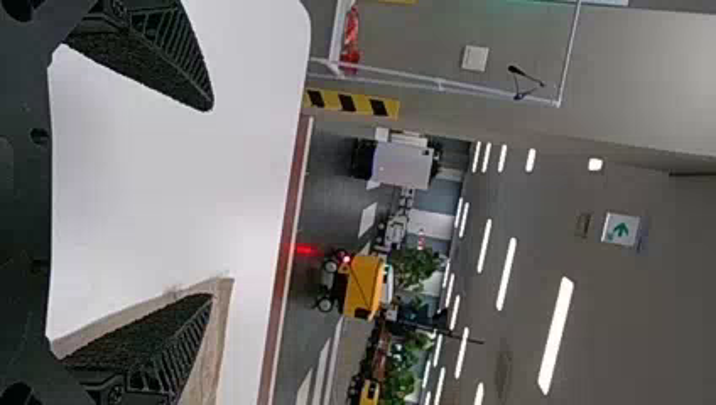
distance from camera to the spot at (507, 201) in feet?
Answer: 23.9
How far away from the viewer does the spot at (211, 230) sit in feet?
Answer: 1.3
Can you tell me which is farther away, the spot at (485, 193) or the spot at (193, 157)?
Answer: spot at (485, 193)
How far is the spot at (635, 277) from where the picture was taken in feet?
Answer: 9.0
